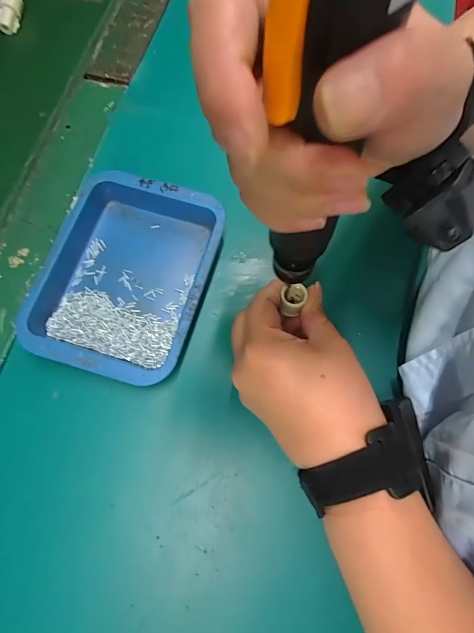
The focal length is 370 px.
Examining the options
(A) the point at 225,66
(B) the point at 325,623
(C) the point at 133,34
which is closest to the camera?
(A) the point at 225,66

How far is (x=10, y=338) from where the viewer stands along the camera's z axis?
281 mm

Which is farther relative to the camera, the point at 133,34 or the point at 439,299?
the point at 133,34

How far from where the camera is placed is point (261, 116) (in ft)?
0.32

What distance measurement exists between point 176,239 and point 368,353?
7.14 inches

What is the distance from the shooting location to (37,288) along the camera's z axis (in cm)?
27.5

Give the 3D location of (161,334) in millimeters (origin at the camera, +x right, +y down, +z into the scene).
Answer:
(-57, 14, 280)

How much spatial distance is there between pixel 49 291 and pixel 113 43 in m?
0.28

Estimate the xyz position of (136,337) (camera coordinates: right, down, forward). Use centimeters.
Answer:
(-7.5, 1.6, 27.7)

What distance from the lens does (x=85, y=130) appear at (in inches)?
13.63

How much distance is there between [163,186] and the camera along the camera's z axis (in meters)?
0.30

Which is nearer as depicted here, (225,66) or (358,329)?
(225,66)

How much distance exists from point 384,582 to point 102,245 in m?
0.29

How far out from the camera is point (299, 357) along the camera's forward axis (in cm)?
21.0

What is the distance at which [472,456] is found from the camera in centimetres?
18.0

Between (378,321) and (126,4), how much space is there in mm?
423

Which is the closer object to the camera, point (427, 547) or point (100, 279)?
point (427, 547)

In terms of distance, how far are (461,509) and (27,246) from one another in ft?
1.16

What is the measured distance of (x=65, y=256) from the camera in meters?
0.29

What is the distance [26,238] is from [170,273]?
127mm

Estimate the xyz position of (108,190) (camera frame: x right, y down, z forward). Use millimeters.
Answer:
(-107, -105, 307)

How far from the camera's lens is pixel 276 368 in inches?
8.21

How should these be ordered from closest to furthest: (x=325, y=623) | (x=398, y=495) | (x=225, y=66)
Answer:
(x=225, y=66) < (x=398, y=495) < (x=325, y=623)
